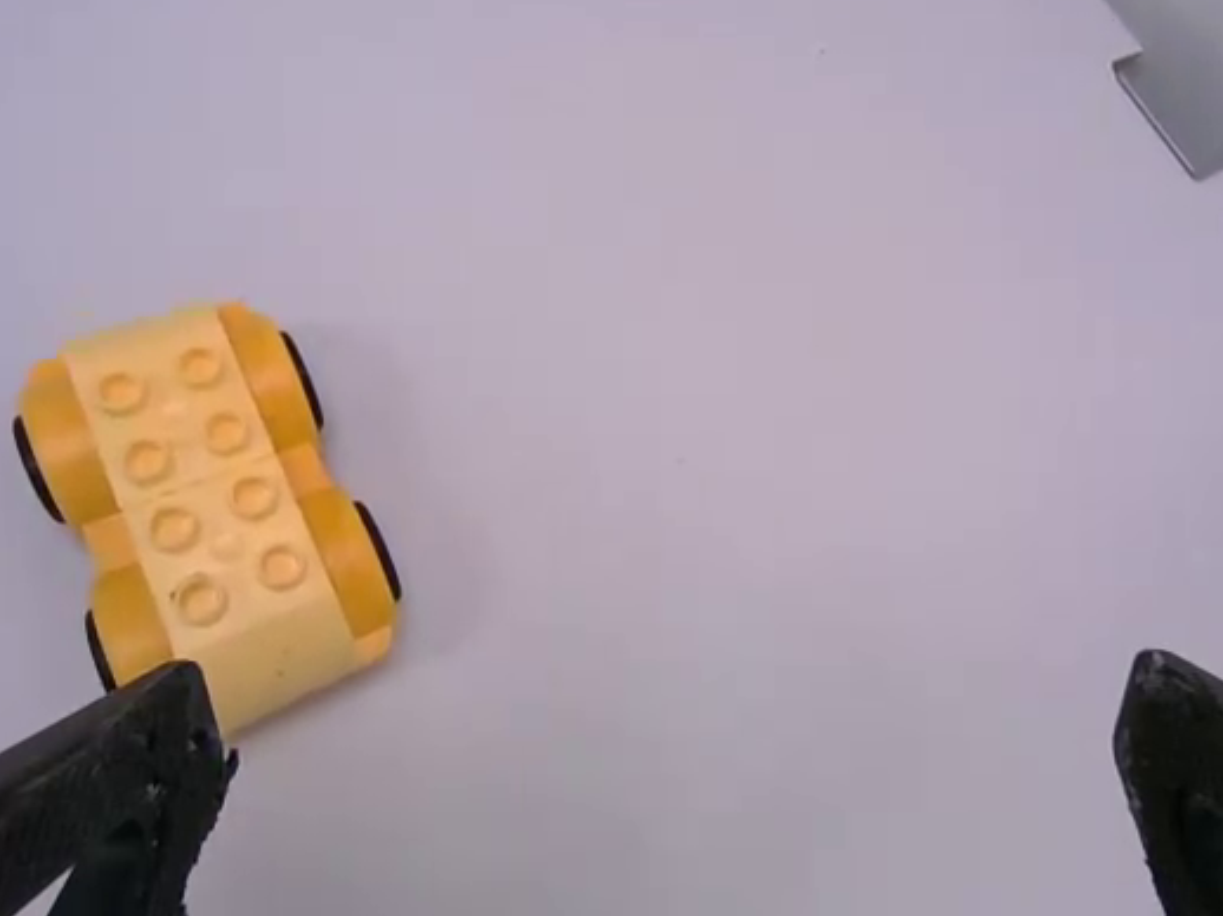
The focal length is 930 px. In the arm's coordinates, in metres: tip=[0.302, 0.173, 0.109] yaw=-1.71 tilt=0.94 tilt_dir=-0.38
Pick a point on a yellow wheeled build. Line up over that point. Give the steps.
Yellow wheeled build: pixel (171, 430)
Going straight down, the gripper lands at: (486, 771)
Error right in the picture ~ -0.075 m
Error up in the picture ~ 0.062 m
Picture right, in the arm's axes = (cos(yaw), sin(yaw)) = (cos(-1.71), sin(-1.71)) = (-0.139, -0.990)
Picture up, in the arm's axes = (-sin(yaw), cos(yaw)) = (0.990, -0.139)
Move = error right * picture right + error up * picture up = -0.075 * (-0.139, -0.990) + 0.062 * (0.990, -0.139) = (0.072, 0.066) m
Target = tip + move = (0.302, 0.173) + (0.072, 0.066) = (0.374, 0.239) m
Distance to move = sqrt(0.072**2 + 0.066**2) = 0.098 m
Lined up already (within 0.02 m)? 0.098 >= 0.02, so no
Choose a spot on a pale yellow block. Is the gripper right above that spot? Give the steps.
Pale yellow block: pixel (159, 383)
Going straight down, the gripper lands at: (486, 771)
Error right in the picture ~ -0.080 m
Error up in the picture ~ 0.073 m
Picture right, in the arm's axes = (cos(yaw), sin(yaw)) = (cos(-1.71), sin(-1.71)) = (-0.139, -0.990)
Picture up, in the arm's axes = (-sin(yaw), cos(yaw)) = (0.990, -0.139)
Move = error right * picture right + error up * picture up = -0.080 * (-0.139, -0.990) + 0.073 * (0.990, -0.139) = (0.083, 0.069) m
Target = tip + move = (0.302, 0.173) + (0.083, 0.069) = (0.385, 0.242) m
Distance to move = sqrt(0.083**2 + 0.069**2) = 0.108 m
Lined up (within 0.02 m)? 0.108 >= 0.02, so no
